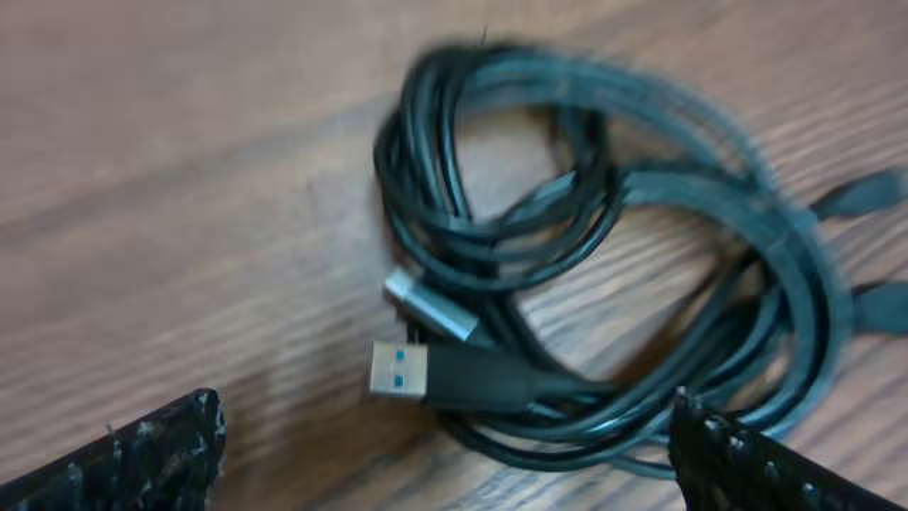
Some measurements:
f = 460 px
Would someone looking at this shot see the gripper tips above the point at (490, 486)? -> Yes.
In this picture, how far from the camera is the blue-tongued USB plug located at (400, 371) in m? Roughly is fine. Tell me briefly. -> 0.11 meters, roughly.
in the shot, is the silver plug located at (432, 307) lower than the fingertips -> No.
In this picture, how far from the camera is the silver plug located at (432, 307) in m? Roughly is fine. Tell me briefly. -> 0.13 meters, roughly.
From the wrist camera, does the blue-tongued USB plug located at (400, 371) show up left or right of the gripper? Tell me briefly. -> Left, that's it.
